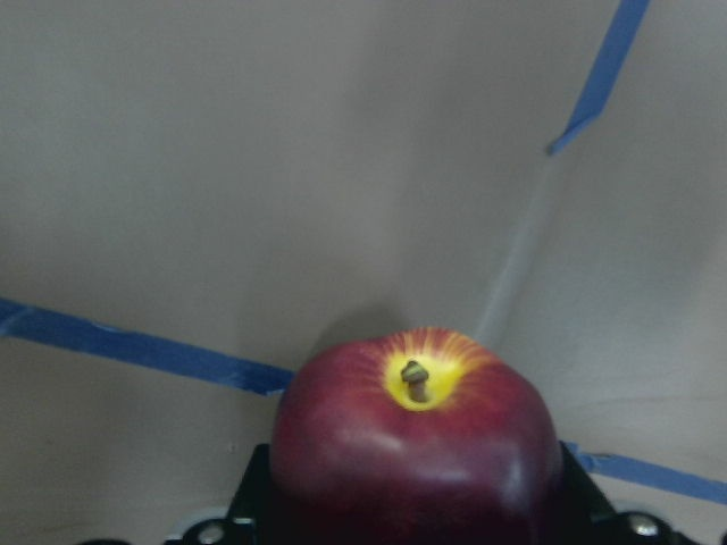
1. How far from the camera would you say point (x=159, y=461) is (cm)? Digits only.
19.6
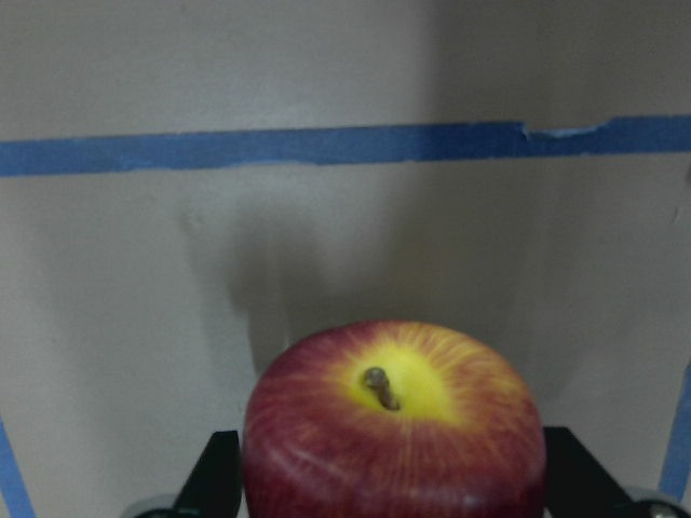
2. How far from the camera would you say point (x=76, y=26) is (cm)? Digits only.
13.1
